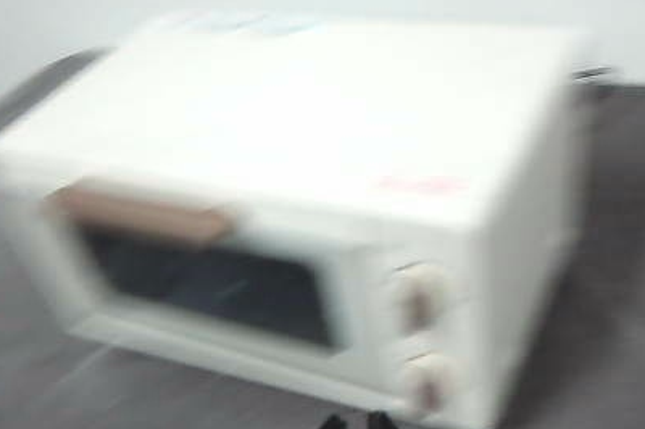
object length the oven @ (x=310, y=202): 42.0 cm
